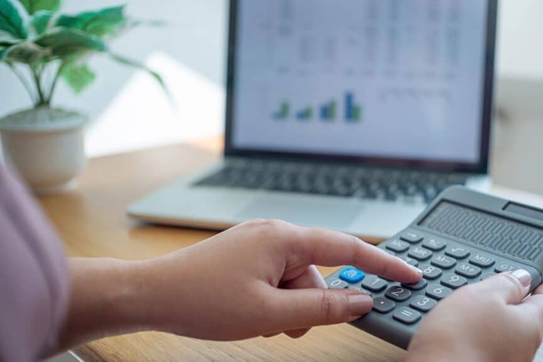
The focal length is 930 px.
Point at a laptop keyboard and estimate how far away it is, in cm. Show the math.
Pixel: (332, 180)
Edge pixels: (197, 181), (462, 183)
Size in pixels = sqrt((462 - 197)^2 + (183 - 181)^2) = 265 px
Physical size ≈ 23.1 cm
Distance from the camera = focal length * physical size / size in pixels = 930 * 23.1 / 265 = 81.1 cm
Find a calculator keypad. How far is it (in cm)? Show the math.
Pixel: (434, 280)
Edge pixels: (330, 286), (523, 266)
Size in pixels = sqrt((523 - 330)^2 + (286 - 266)^2) = 194 px
Physical size ≈ 11.6 cm
Distance from the camera = focal length * physical size / size in pixels = 930 * 11.6 / 194 = 55.6 cm
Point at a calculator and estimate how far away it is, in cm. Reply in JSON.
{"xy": [457, 256], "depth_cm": 57.6}
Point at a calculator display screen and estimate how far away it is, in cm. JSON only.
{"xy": [488, 230], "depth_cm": 59.7}
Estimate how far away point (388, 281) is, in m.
0.560
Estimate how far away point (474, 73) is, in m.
0.804
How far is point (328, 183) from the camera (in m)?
0.810
